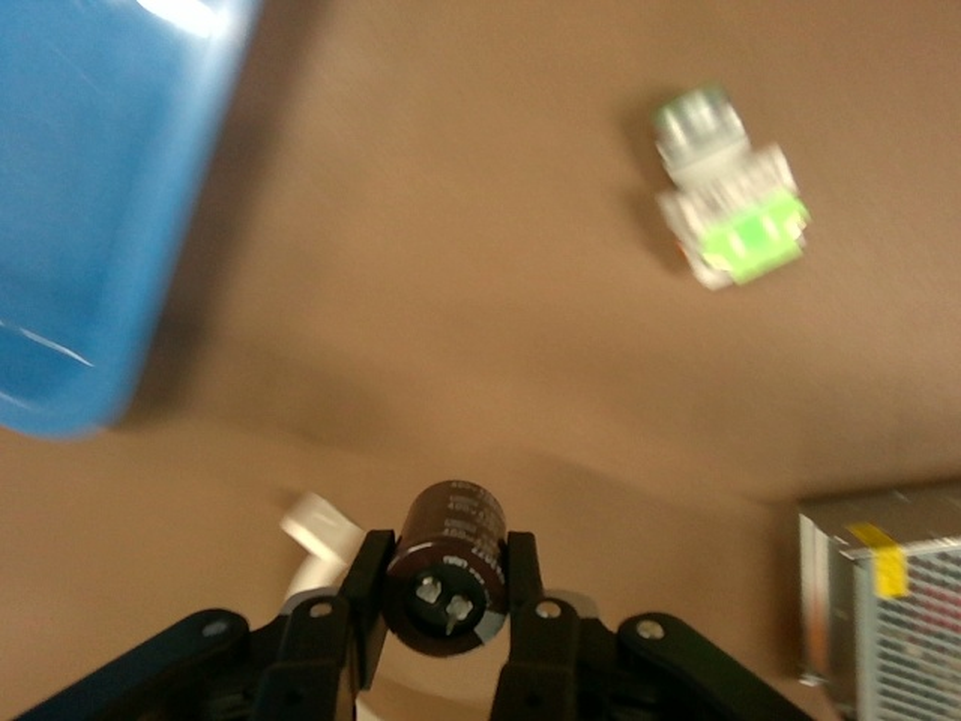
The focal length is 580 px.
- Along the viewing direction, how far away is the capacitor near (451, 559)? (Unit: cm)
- About 13.5 centimeters.
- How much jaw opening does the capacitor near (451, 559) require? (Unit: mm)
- About 28 millimeters.
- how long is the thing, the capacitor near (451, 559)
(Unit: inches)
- About 1.8 inches.
